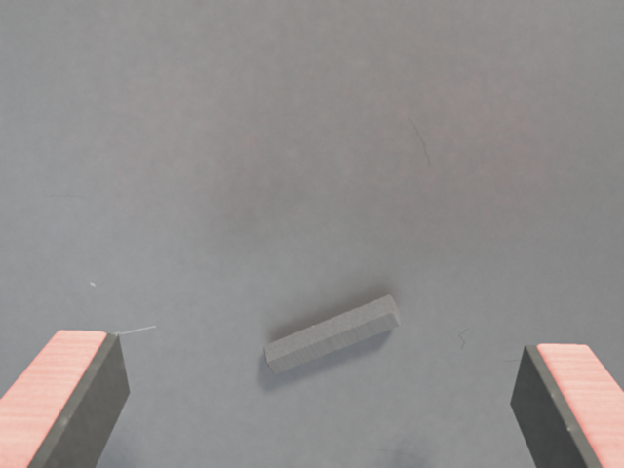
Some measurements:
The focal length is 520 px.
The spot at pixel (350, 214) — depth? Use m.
0.117

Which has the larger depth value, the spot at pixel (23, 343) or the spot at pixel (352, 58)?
spot at pixel (23, 343)

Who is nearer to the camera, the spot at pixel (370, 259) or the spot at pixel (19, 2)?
spot at pixel (19, 2)

